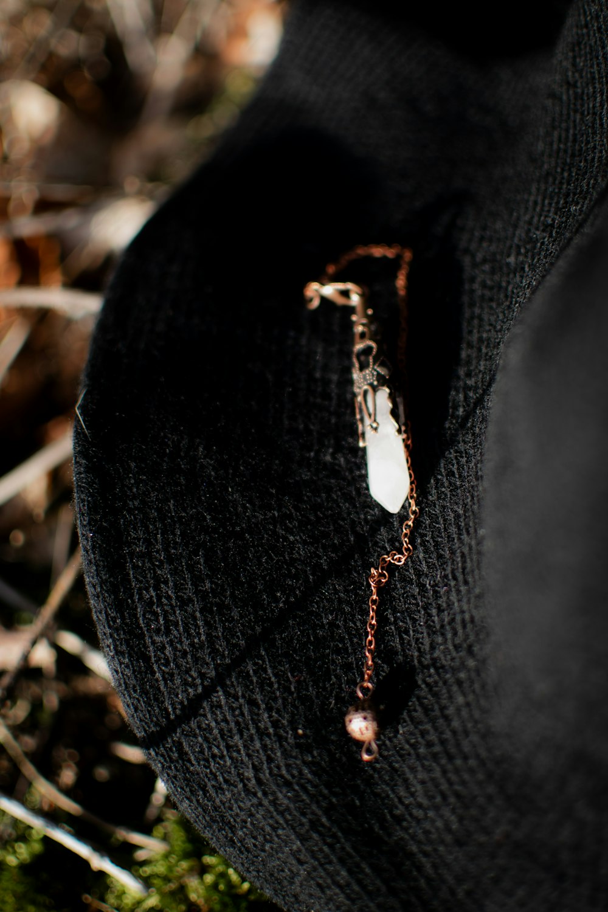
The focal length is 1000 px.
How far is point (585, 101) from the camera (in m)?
0.230
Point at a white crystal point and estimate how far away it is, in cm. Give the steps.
Location: (386, 458)
Opposite edges: (379, 390), (392, 512)
Size in pixels = sqrt((392 - 379)^2 + (512 - 390)^2) = 123 px
Real size ≈ 2.7 cm
Depth = focal length * real size / size in pixels = 1000 * 2.7 / 123 = 22.0 cm
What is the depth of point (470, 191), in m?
0.264
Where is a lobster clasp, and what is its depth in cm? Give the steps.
Location: (337, 297)
Opposite edges: (304, 289), (366, 302)
Size in pixels = sqrt((366 - 304)^2 + (302 - 289)^2) = 63 px
Real size ≈ 1.6 cm
Depth = focal length * real size / size in pixels = 1000 * 1.6 / 63 = 25.4 cm
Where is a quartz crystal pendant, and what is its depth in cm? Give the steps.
Location: (372, 399)
Opposite edges: (341, 282), (399, 510)
Size in pixels = sqrt((399 - 341)^2 + (510 - 282)^2) = 235 px
Real size ≈ 5.3 cm
Depth = focal length * real size / size in pixels = 1000 * 5.3 / 235 = 22.6 cm
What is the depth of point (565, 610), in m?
0.169
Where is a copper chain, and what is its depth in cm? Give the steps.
Location: (407, 441)
Opposite edges: (367, 696), (385, 247)
Size in pixels = sqrt((385 - 367)^2 + (696 - 247)^2) = 449 px
Real size ≈ 9.8 cm
Depth = focal length * real size / size in pixels = 1000 * 9.8 / 449 = 21.8 cm
